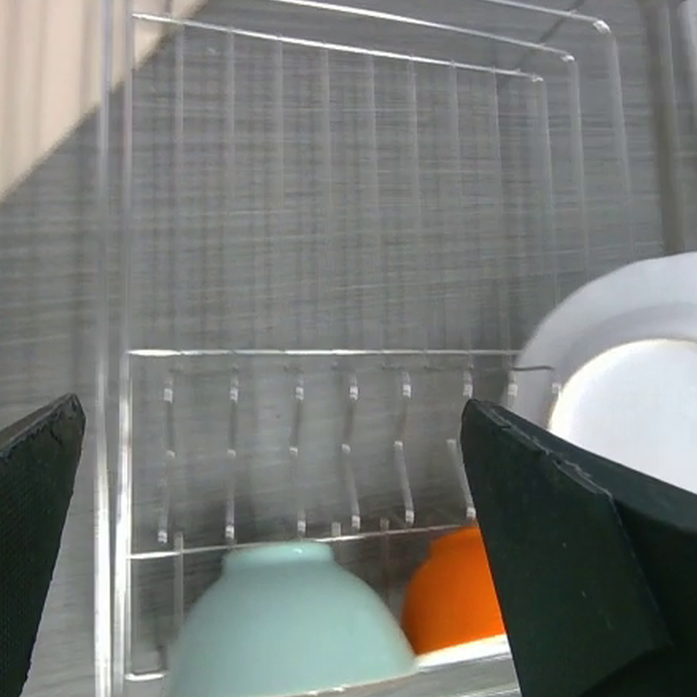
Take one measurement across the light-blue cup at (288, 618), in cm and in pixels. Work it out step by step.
True size: about 9.4 cm
Opposite edges: (178, 635), (384, 604)
Apparent size = sqrt((384 - 178)^2 + (635 - 604)^2) = 208 px
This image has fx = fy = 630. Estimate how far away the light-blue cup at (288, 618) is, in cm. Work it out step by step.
Depth = focal length * true size / apparent size = 630 * 9.4 / 208 = 28.5 cm
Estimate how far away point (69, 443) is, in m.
0.140
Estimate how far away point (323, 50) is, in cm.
41.1
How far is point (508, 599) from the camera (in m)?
0.123
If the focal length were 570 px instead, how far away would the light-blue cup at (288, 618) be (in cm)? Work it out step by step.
Depth = focal length * true size / apparent size = 570 * 9.4 / 208 = 25.8 cm
